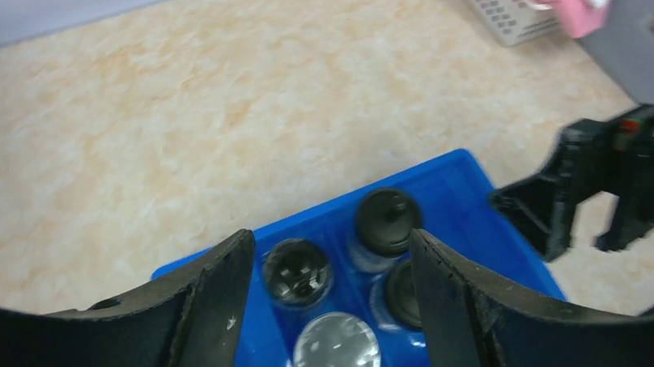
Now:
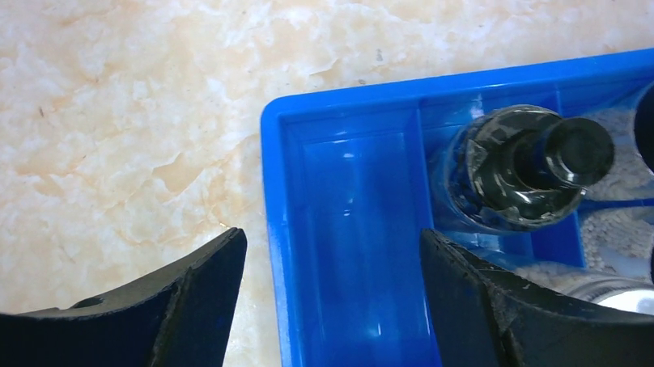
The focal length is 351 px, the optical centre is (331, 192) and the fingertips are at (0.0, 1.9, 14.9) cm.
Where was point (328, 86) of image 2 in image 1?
[202, 244]
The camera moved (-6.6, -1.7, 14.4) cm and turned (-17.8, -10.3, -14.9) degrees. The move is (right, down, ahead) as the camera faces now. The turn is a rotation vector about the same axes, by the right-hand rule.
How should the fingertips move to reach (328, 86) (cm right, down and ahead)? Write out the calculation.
Match in image 1: (202, 244)
Lens distortion: small
With the camera's turn undone = (202, 244) rotated by (17.8, 10.3, 14.9) degrees = (274, 109)
Shift in x = 274 - 328 = -54 px
Pixels from centre = 274 - 331 = -57 px
Depth = (focal length · move right - pixels from centre · move ahead) / shift = (351 · (-6.6) - (-57) · 14.4) / (-54) = (-2316.6 - (-820.8)) / (-54) = -1495.8 / (-54) = 27.7 cm
Right of the camera = (x - centre x) · depth / focal length = (328 - 331) · 27.7 / 351 = -0.2 cm
Down from the camera = (y - centre y) · depth / focal length = (86 - 192) · 27.7 / 351 = -8.4 cm
From the fingertips = (right, down, depth) - fingertips = (-0.2, -8.4, 27.7) - (0.0, 1.9, 14.9) = (-0.2, -10.3, 12.8) cm
If I closed now, would that point be between the fingertips? no
